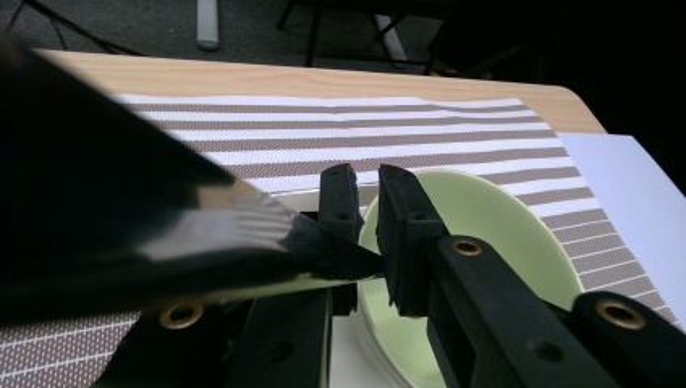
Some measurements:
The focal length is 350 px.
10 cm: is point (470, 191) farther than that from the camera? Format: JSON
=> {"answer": true}
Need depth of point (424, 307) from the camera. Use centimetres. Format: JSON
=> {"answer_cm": 8.3}
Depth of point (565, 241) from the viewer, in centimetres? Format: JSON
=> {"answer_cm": 28.2}
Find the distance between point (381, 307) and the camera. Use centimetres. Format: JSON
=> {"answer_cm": 20.6}
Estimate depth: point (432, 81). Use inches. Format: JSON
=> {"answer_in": 15.0}
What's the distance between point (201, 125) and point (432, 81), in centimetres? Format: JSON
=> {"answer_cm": 25.1}
